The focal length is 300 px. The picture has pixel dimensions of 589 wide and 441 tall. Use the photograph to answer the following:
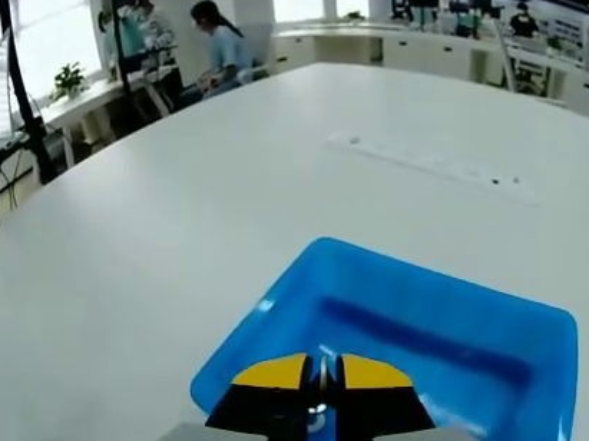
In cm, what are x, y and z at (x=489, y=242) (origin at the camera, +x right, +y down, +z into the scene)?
(17.3, 2.2, 23.0)

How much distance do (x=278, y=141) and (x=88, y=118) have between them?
267.3cm

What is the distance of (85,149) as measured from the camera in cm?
170.0

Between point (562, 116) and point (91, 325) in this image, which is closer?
point (91, 325)

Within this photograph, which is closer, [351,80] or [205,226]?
[205,226]

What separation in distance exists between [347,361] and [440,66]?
2589 millimetres

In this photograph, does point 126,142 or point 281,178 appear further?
point 126,142

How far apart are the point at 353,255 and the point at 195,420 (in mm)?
142

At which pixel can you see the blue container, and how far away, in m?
[432,344], 0.166 m

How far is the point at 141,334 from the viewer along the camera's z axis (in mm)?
201

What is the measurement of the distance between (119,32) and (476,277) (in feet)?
5.99

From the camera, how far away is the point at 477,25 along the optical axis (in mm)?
3434

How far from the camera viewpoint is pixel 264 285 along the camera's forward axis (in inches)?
9.06

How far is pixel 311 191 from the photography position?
12.83 inches

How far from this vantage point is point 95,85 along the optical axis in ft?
7.30

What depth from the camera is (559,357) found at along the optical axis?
0.10m

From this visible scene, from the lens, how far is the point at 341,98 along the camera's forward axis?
1.938ft

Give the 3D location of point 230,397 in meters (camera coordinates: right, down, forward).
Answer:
(-0.019, 0.050, 0.074)
